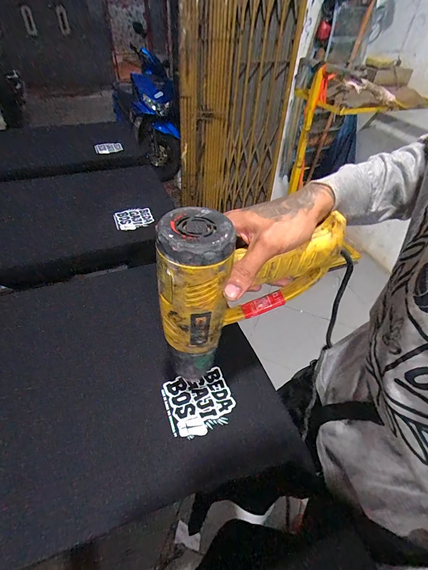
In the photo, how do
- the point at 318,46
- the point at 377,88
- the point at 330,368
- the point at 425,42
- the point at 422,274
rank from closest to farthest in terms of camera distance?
the point at 422,274 → the point at 330,368 → the point at 377,88 → the point at 425,42 → the point at 318,46

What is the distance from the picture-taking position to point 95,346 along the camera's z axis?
2.031 ft

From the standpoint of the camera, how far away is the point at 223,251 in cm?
24.7

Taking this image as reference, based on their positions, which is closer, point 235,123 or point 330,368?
point 330,368

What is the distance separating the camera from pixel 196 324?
0.979ft

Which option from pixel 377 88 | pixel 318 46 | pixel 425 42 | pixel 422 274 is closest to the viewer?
pixel 422 274

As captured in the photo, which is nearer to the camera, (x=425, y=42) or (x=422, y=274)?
(x=422, y=274)

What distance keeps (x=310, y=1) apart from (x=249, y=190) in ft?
3.163

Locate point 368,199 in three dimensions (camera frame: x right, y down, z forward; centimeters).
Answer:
(16.7, -9.3, 32.0)

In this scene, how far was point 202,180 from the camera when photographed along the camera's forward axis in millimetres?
1848

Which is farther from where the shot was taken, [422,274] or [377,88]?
[377,88]

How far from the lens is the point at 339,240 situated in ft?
0.984

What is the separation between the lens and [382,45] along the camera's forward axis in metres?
1.484

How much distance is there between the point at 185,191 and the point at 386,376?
1800 millimetres

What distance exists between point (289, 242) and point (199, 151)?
1.593m

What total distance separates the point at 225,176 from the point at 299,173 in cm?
59.8

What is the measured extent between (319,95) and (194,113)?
0.602 meters

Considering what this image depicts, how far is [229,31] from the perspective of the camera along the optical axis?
1.251 meters

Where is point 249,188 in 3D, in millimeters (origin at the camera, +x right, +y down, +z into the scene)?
(242, -662, 2028)

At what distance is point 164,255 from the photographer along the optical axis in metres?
0.252

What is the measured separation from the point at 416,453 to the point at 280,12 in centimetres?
172.5

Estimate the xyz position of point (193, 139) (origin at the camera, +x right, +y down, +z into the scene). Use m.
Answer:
(-0.111, -0.792, 1.606)

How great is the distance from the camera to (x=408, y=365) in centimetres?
26.8
